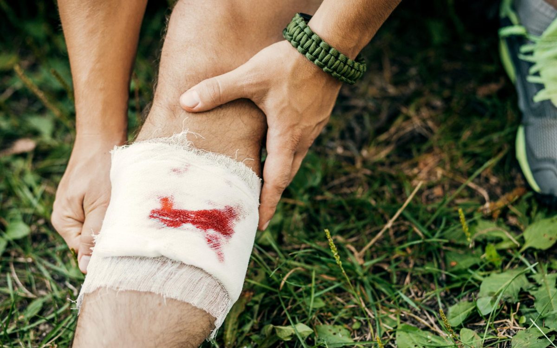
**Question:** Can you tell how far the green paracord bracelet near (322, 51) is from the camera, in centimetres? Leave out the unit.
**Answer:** 49.4

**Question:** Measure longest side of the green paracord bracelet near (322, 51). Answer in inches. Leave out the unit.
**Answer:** 2.9

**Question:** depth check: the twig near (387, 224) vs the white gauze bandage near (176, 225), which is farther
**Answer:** twig

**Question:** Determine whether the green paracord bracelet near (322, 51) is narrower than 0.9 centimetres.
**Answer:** No

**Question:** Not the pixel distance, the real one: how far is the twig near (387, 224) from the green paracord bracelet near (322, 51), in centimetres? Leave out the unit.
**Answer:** 19.2

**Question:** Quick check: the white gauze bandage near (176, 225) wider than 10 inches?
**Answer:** No

